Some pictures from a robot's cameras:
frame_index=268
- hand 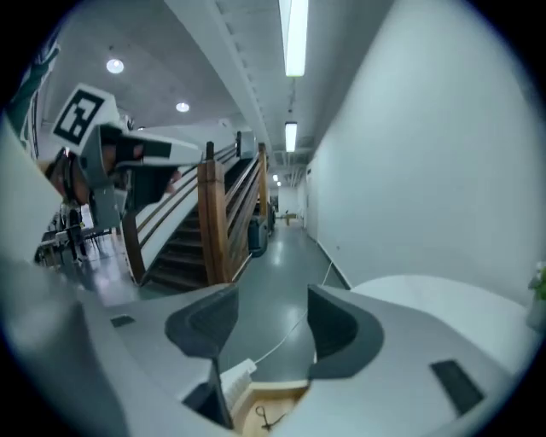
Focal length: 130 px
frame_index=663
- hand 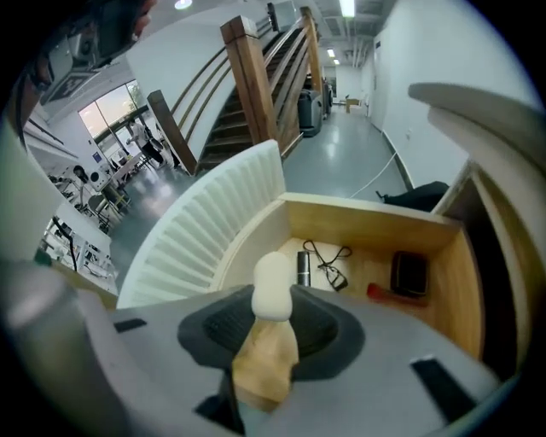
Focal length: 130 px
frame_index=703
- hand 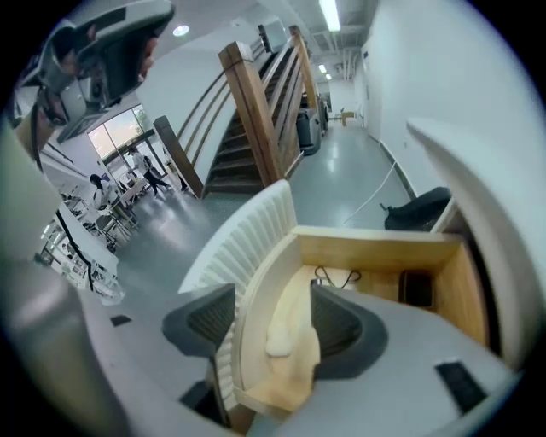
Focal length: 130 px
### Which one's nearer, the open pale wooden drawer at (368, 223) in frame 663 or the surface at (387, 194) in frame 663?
From the camera's viewpoint, the closer of the open pale wooden drawer at (368, 223) in frame 663 and the surface at (387, 194) in frame 663 is the open pale wooden drawer at (368, 223) in frame 663.

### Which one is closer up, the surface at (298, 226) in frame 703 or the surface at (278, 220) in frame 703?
Between the surface at (298, 226) in frame 703 and the surface at (278, 220) in frame 703, the one that comes first in depth is the surface at (278, 220) in frame 703.

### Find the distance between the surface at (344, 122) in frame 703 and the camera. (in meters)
Relative to the camera, the surface at (344, 122) in frame 703 sits at a depth of 3.32 metres.

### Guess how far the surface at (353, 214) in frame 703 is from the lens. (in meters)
The surface at (353, 214) in frame 703 has a depth from the camera of 0.99 metres.

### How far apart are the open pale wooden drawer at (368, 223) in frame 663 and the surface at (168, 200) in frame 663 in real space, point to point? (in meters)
The vector from the open pale wooden drawer at (368, 223) in frame 663 to the surface at (168, 200) in frame 663 has a length of 2.15 metres.

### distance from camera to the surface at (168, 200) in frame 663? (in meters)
Along the camera's viewing axis, the surface at (168, 200) in frame 663 is 1.52 metres out.

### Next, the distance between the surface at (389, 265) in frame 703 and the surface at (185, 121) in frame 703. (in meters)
The straight-line distance between the surface at (389, 265) in frame 703 and the surface at (185, 121) in frame 703 is 2.42 metres.

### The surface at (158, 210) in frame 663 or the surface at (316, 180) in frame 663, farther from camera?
Checking the surface at (158, 210) in frame 663 against the surface at (316, 180) in frame 663, the farther from the camera turns out to be the surface at (158, 210) in frame 663.

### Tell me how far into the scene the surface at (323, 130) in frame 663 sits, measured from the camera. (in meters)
Relative to the camera, the surface at (323, 130) in frame 663 sits at a depth of 1.95 metres.

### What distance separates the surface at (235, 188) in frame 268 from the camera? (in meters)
From the lens, the surface at (235, 188) in frame 268 is about 1.32 metres away.

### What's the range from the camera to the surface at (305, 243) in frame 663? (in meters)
The distance from the camera to the surface at (305, 243) in frame 663 is 0.24 metres.

